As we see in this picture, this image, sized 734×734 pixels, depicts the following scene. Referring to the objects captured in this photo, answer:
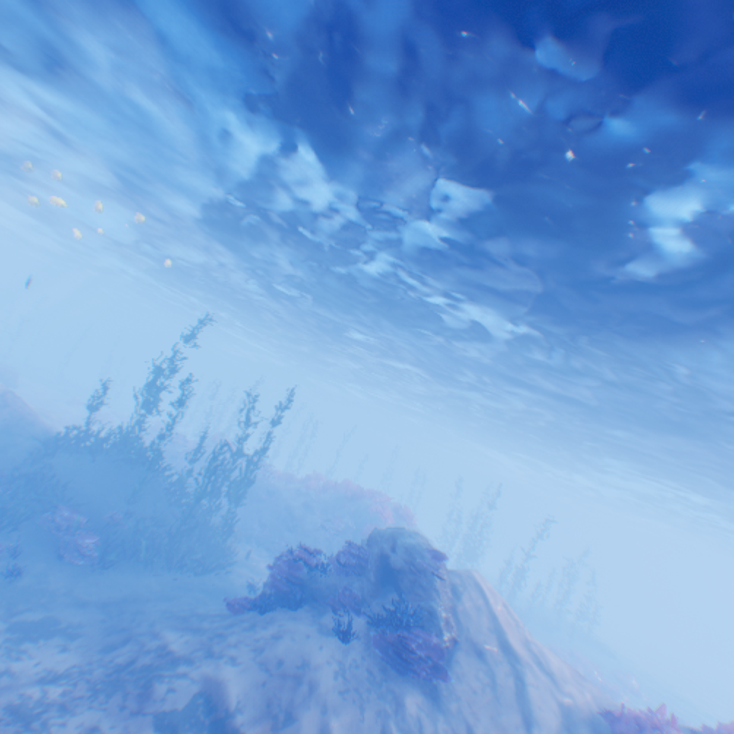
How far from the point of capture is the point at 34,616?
11.5 meters

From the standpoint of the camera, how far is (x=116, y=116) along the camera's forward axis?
565 inches

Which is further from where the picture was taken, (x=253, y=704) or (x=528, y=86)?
(x=253, y=704)

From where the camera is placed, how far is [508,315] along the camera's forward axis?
16.7m

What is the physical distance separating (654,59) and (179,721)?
12.8 metres

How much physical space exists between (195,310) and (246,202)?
115 ft

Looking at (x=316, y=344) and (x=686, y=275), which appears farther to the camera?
(x=316, y=344)

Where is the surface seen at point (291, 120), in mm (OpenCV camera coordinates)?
(-1815, -5901, 10992)

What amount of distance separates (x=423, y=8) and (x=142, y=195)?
1752 cm

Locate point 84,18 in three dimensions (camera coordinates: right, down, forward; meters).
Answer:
(-6.56, -8.08, 10.40)

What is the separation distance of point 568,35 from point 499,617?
12807mm

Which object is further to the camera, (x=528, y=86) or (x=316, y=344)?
(x=316, y=344)

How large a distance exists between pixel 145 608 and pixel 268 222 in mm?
13256

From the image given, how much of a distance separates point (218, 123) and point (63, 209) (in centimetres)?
2374

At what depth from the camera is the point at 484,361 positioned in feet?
76.5

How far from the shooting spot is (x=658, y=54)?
6.41 meters

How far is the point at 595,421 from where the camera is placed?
25377 millimetres

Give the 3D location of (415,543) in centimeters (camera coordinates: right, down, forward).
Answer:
(132, 483, 1306)

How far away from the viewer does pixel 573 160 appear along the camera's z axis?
28.7ft

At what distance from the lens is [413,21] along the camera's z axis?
24.0 ft

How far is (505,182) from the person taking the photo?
1008 centimetres

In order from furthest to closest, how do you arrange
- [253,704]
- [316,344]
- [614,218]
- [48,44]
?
[316,344] > [48,44] > [614,218] > [253,704]

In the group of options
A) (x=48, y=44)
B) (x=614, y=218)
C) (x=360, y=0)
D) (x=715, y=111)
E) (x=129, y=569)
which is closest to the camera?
(x=715, y=111)
